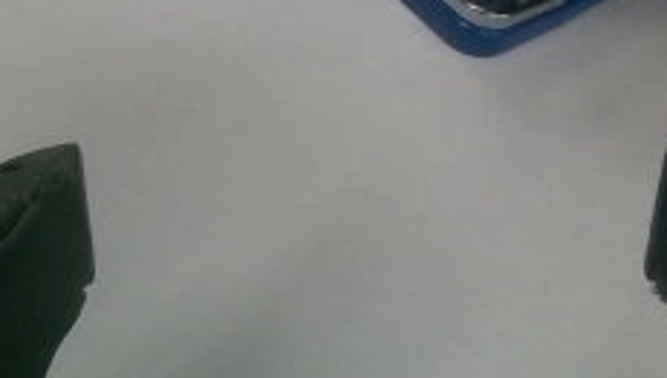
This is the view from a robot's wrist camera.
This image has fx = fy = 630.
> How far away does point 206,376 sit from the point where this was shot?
Point 206,376 appears at a camera distance of 0.149 meters.
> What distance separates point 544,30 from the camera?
The camera's distance to point 544,30 comes out to 0.247 meters.
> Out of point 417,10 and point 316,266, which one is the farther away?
Of point 417,10 and point 316,266, the more remote from the camera is point 417,10.
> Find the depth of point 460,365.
Point 460,365 lies at roughly 0.163 meters from the camera.
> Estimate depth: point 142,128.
Looking through the camera, point 142,128 is about 0.185 meters away.
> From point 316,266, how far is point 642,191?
In the real scene, point 316,266 and point 642,191 are separated by 0.114 meters, point to point.
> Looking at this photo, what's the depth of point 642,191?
Point 642,191 sits 0.210 meters from the camera.
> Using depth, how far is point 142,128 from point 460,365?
A straight line from point 142,128 to point 460,365 would be 0.110 meters long.
